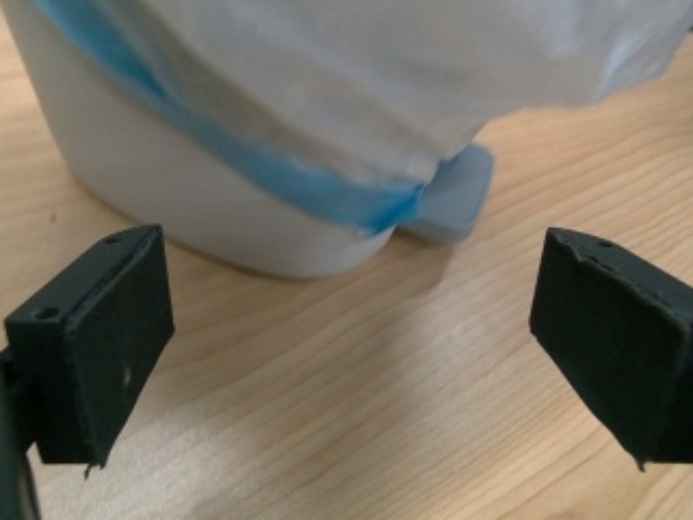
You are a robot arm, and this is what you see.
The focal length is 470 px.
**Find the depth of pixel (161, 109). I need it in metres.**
The depth is 0.145 metres.

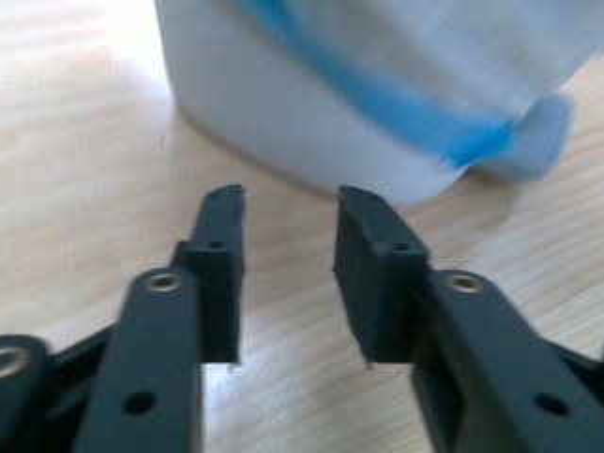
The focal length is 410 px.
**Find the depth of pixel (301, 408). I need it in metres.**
The depth is 0.148 metres.

